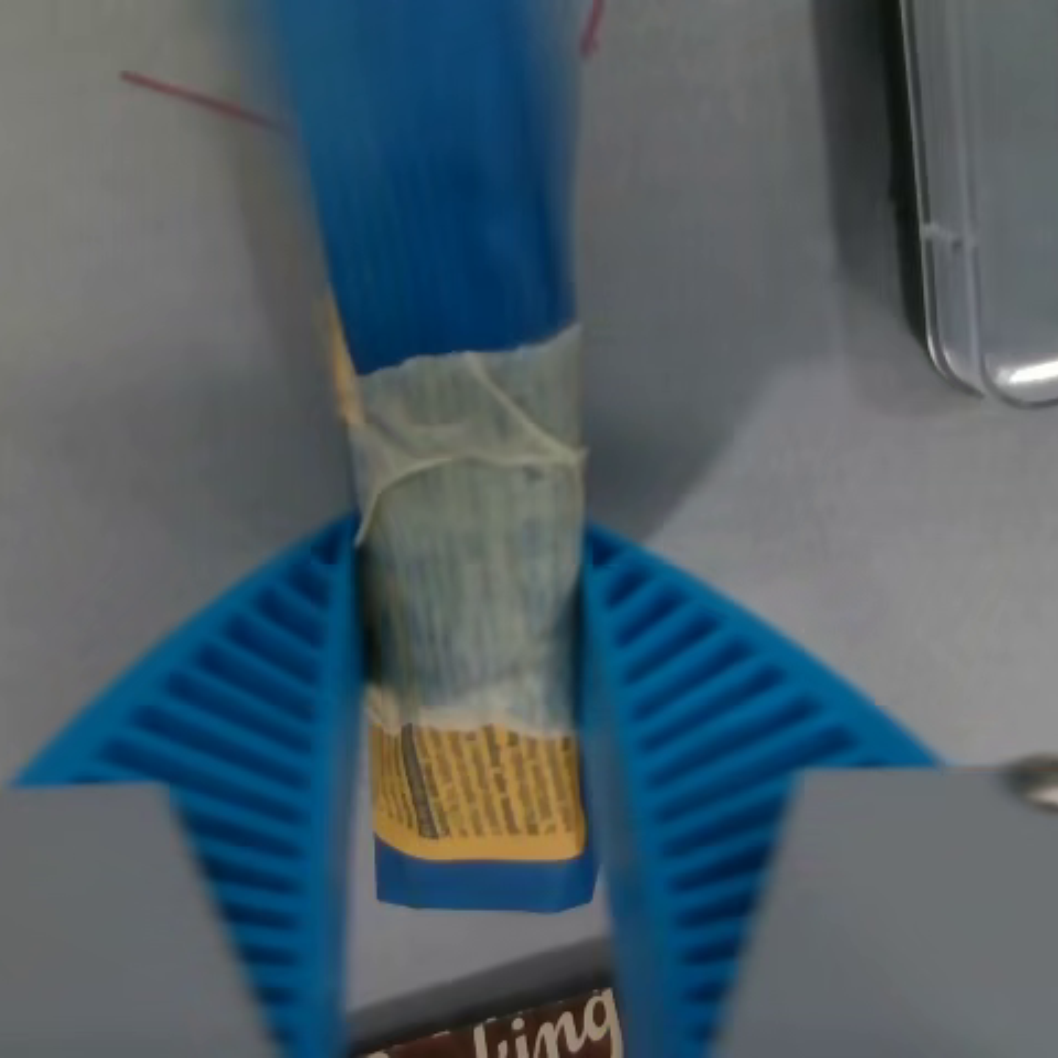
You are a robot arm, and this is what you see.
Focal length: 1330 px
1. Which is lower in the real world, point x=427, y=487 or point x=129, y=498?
point x=129, y=498
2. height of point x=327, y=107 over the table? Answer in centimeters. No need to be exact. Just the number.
4
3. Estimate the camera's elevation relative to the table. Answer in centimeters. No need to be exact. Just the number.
19
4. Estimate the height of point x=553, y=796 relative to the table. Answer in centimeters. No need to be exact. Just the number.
4
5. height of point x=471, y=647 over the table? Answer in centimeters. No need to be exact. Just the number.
5
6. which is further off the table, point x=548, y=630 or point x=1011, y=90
point x=548, y=630
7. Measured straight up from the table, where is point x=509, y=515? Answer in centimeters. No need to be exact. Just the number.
5
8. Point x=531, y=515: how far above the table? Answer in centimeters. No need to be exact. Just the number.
5
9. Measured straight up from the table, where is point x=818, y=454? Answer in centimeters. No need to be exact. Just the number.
0
